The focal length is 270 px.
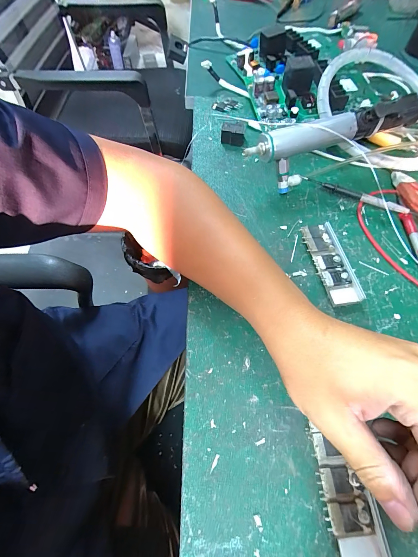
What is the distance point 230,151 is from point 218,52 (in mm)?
312

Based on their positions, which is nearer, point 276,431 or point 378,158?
point 276,431

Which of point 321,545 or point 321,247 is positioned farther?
point 321,247

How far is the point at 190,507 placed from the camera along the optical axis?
0.629 ft

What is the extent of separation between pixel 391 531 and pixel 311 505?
57 millimetres

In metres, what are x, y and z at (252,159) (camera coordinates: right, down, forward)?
(0.061, -0.166, 0.375)

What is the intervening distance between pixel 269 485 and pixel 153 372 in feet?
0.85

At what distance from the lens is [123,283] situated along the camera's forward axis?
45.63 inches

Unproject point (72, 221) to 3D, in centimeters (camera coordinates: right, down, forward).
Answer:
(-12.4, -5.1, 24.5)

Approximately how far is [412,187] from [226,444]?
37.8 cm

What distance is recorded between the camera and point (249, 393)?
229mm

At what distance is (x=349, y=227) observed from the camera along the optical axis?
32.2 cm

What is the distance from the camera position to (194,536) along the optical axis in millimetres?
184

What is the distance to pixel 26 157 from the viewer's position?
202 mm

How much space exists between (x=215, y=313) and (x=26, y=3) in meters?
1.40

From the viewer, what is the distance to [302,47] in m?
0.48

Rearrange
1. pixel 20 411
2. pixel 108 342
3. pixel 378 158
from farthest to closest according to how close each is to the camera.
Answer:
pixel 108 342 > pixel 378 158 > pixel 20 411

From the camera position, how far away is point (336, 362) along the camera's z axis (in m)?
0.15

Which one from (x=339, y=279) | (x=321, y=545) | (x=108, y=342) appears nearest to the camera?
(x=321, y=545)

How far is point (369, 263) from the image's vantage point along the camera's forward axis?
29.6 cm

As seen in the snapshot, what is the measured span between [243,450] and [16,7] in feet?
5.18

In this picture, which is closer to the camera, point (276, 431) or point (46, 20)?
point (276, 431)

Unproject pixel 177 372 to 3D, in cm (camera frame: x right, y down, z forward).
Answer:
(-5.5, 16.2, 46.0)
